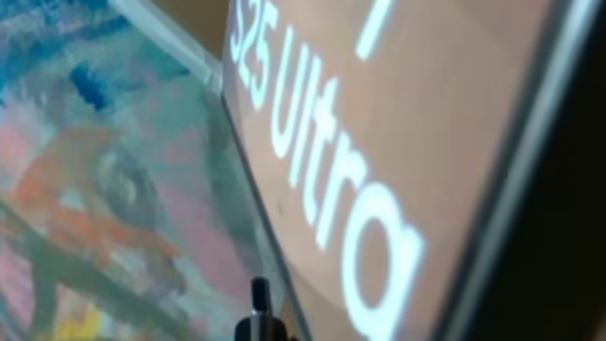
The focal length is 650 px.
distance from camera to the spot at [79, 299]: 108.0 cm.
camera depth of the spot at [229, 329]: 104.5 cm.
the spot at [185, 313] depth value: 104.6 cm.
